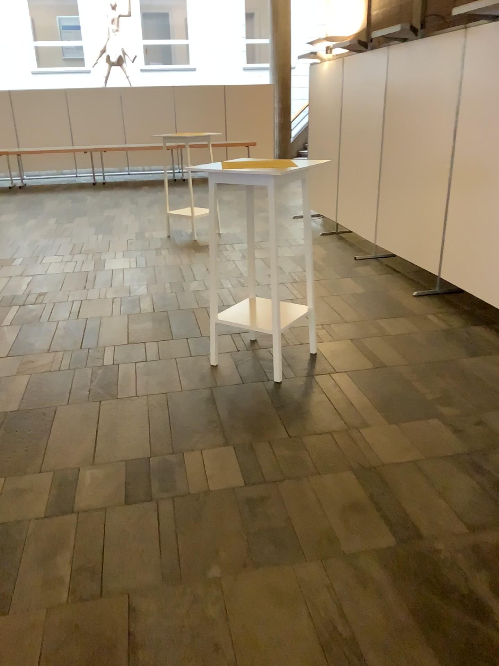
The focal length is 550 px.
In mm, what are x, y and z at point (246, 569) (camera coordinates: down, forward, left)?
(818, 1899, 12)

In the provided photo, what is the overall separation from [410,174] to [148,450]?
344 cm

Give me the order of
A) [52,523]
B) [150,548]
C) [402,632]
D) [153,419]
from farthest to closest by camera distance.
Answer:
[153,419] → [52,523] → [150,548] → [402,632]

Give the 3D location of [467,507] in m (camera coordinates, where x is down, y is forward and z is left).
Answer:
(0.69, 2.17, -0.85)

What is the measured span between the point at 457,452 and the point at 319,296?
90.4 inches

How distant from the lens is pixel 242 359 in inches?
137

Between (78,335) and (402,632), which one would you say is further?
(78,335)

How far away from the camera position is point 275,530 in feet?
6.82

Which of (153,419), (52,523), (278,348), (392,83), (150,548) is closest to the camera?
(150,548)

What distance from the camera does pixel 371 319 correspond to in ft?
13.3

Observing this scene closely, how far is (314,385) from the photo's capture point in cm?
314

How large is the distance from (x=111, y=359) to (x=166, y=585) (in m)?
1.92

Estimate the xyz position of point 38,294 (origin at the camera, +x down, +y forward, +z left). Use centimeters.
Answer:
(-32, 476, 182)

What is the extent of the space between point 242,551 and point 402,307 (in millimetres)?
2790

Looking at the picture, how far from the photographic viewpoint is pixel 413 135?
4.66 metres

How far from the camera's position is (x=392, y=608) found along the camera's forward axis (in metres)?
1.74

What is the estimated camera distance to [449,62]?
4059mm

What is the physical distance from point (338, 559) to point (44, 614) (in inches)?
38.7

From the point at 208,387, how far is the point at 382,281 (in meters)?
2.40

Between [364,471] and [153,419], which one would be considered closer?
[364,471]

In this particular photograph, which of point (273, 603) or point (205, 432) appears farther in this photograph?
point (205, 432)

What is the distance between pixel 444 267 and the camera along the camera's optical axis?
14.5ft

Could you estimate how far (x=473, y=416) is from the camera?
2.79m
